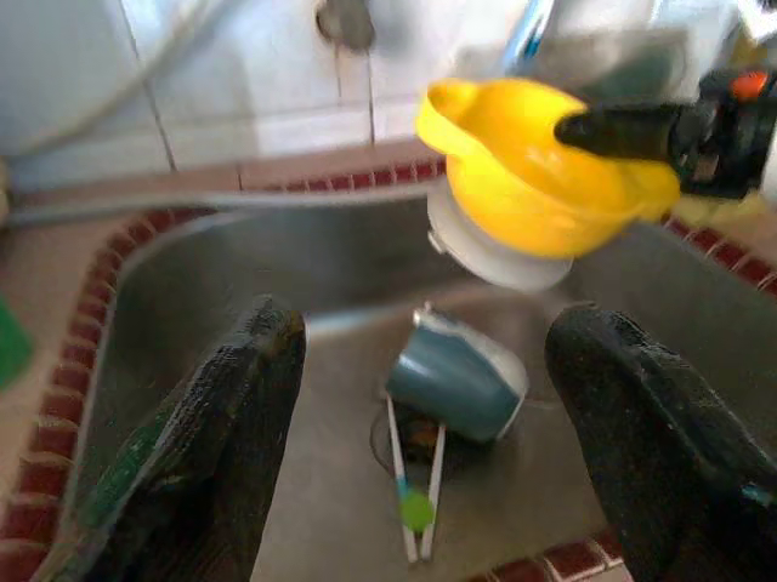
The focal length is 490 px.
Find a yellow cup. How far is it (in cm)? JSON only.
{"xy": [549, 199], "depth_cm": 22.0}
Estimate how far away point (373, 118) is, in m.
0.474
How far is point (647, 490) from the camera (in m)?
0.069
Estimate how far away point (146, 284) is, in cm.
35.2
